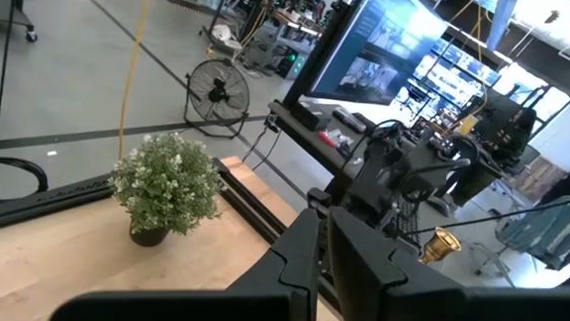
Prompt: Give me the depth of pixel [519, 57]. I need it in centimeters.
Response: 428.9 cm or so.

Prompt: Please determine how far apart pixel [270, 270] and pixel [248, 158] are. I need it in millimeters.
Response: About 2768 mm.

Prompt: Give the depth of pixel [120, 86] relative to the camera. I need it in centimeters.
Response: Close to 263.8 cm.

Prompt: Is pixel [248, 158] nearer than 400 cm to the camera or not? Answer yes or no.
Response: Yes

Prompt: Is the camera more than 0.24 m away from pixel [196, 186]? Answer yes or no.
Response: Yes

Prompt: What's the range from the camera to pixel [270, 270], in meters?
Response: It's about 0.064 m away.

